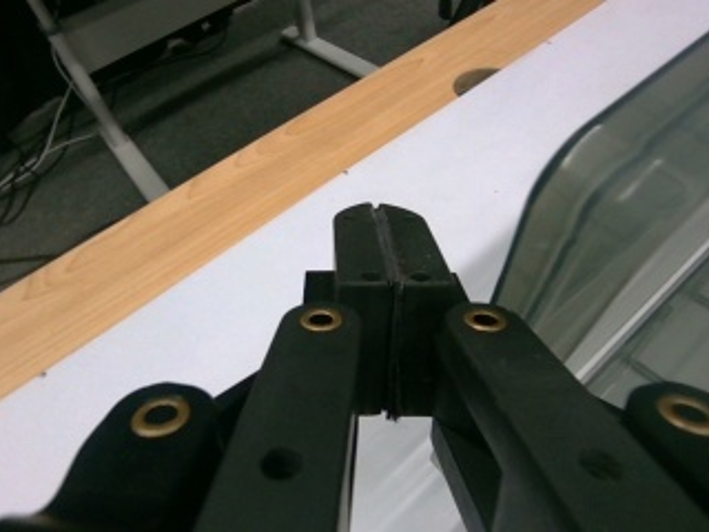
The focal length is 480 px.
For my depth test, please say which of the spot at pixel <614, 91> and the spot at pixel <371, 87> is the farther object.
Probably the spot at pixel <371, 87>.
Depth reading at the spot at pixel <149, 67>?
Depth: 177 centimetres.
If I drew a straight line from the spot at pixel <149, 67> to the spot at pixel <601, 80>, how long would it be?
Estimated: 183 centimetres.
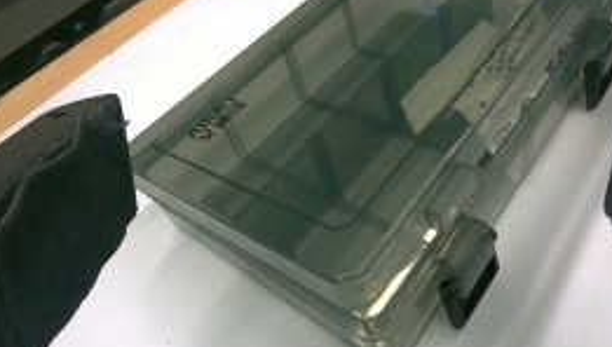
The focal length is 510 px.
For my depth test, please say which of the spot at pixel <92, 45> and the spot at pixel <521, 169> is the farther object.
Probably the spot at pixel <92, 45>.
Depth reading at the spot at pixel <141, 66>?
Depth: 36 centimetres.
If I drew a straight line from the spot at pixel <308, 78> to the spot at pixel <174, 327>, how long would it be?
Estimated: 14 centimetres.
